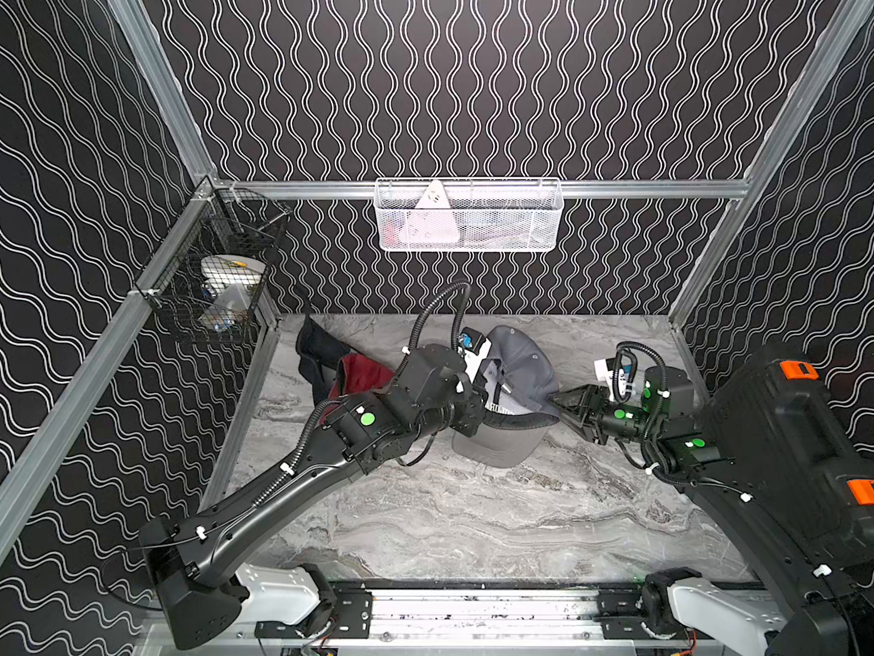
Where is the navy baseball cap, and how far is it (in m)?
(319, 350), 1.073 m
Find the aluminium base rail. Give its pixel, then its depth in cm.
(565, 623), 76.3 cm
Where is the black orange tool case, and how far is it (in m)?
(778, 412), 0.760 m
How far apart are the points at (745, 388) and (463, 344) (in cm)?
62.6
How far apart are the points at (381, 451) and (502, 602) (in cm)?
49.5
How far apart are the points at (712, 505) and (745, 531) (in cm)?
4.9
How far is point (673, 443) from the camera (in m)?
0.589
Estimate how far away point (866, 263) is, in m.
0.679
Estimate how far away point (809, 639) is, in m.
0.401
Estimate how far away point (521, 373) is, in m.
0.754
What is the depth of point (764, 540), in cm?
46.6
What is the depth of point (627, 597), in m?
0.774
